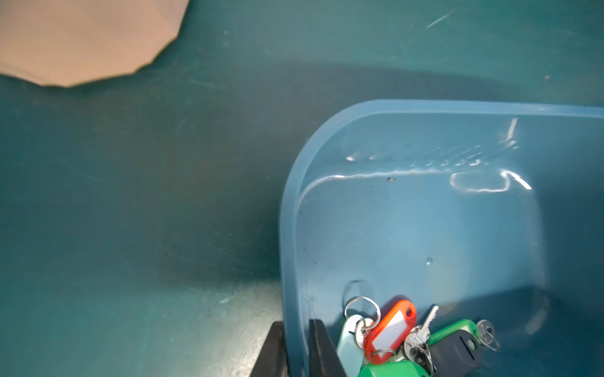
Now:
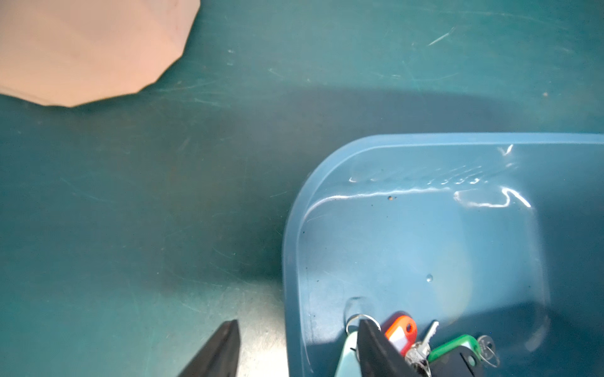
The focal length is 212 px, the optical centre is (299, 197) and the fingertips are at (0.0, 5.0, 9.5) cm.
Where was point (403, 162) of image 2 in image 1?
[401, 138]
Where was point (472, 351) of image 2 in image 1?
[472, 335]
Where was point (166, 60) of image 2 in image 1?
[162, 40]
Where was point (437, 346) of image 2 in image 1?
[437, 330]
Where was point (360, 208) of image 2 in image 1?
[358, 189]
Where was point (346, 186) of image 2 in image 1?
[344, 165]
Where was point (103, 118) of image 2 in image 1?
[100, 99]
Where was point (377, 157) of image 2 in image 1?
[375, 127]
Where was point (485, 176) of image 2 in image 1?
[485, 158]
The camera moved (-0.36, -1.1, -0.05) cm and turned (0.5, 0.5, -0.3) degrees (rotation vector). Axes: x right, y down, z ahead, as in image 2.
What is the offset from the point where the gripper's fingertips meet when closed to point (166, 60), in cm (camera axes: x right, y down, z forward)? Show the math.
In image 1: (162, 40)
Lens distortion: small
Corrected for the turn = (162, 40) rotated by (-0.5, -0.5, 0.3) degrees = (161, 41)
Shift in y = 41 - 60 = -19 px
Pixels from centre = 41 - 197 = -156 px
Depth = (focal length * move down - pixels from centre * move ahead) / shift = (212 * (-1.1) - (-156) * (-0.05)) / (-19) = (-233.2 - 7.8) / (-19) = -241 / (-19) = 12.7 cm
Right of the camera: about -8.0 cm
Down from the camera: about -7.8 cm
From the fingertips = (right, down, depth) - fingertips = (-8.0, -7.8, 12.7) - (0.0, 5.0, 9.5) = (-8.0, -12.8, 3.2) cm
Between the fingers? no
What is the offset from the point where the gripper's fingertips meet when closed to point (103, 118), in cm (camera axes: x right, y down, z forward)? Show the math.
In image 1: (100, 99)
Lens distortion: small
Corrected for the turn = (100, 99) rotated by (-0.5, -0.5, 0.3) degrees = (98, 99)
Shift in y = 99 - 118 = -19 px
Pixels from centre = 99 - 197 = -98 px
Depth = (focal length * move down - pixels from centre * move ahead) / shift = (212 * (-1.1) - (-98) * (-0.05)) / (-19) = (-233.2 - 4.9) / (-19) = -238.1 / (-19) = 12.5 cm
Right of the camera: about -11.6 cm
Down from the camera: about -4.4 cm
From the fingertips = (right, down, depth) - fingertips = (-11.6, -4.4, 12.5) - (0.0, 5.0, 9.5) = (-11.6, -9.4, 3.0) cm
Between the fingers? no
